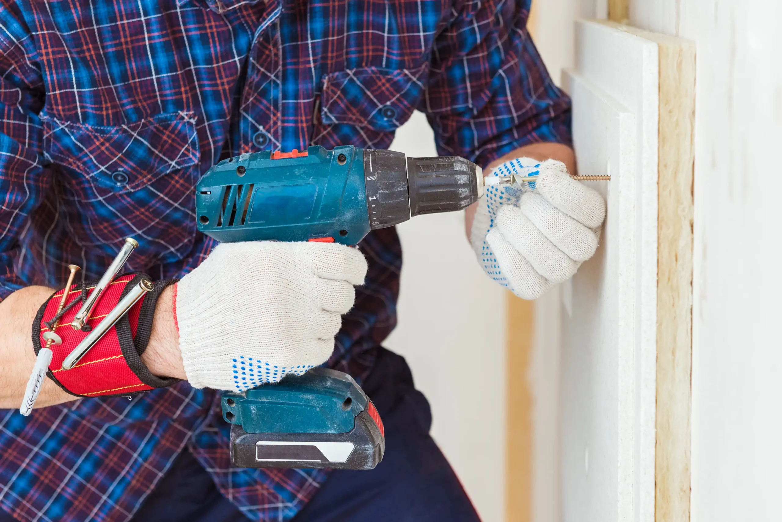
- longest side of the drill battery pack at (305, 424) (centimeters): 10.9
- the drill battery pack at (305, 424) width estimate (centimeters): 6.5
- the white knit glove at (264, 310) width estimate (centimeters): 9.5
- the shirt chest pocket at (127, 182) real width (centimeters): 13.5
